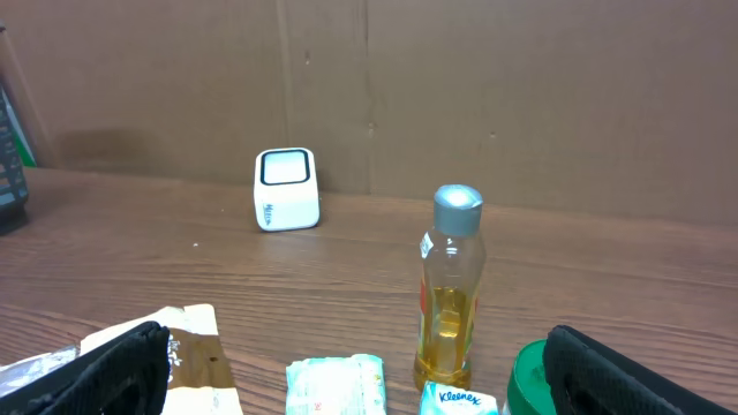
Is the bottle at (452, 246) right of the gripper or left of it? Right
The bottle at (452, 246) — how far ahead of the fingertips along the approach axis in cm? Approx. 13.7 centimetres
